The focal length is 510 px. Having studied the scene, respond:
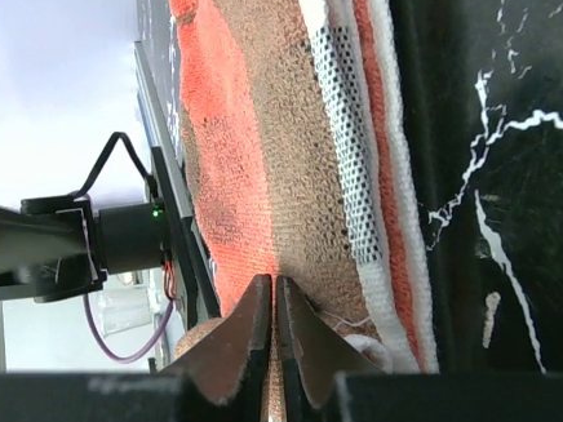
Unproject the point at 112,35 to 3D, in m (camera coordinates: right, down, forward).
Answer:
(-0.211, -0.220, 0.633)

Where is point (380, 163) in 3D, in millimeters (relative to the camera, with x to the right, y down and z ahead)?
(19, -9, 98)

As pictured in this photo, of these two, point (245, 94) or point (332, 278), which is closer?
point (332, 278)

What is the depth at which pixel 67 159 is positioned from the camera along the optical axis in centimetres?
74.3

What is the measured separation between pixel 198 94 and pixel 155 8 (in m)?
0.285

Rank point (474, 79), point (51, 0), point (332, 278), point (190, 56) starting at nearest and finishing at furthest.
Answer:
point (474, 79) → point (332, 278) → point (190, 56) → point (51, 0)

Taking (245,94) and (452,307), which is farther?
(245,94)

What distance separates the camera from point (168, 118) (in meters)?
0.449

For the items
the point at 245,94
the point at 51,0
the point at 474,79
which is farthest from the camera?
the point at 51,0

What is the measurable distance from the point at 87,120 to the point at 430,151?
693mm

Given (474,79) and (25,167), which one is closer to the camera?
(474,79)

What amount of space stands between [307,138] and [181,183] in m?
0.354

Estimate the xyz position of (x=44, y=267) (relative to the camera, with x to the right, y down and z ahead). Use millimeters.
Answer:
(-195, 47, 413)

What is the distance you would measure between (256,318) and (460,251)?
43mm

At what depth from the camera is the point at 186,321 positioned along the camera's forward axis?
0.435 meters

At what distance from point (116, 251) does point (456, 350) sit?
0.388 metres

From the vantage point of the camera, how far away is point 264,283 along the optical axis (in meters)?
0.136

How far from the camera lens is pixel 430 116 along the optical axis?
0.313ft

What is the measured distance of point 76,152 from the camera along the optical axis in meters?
0.741

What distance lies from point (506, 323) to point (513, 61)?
4.2 cm

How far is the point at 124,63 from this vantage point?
666mm

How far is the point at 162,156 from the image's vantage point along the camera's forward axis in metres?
0.503

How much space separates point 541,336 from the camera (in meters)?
0.076
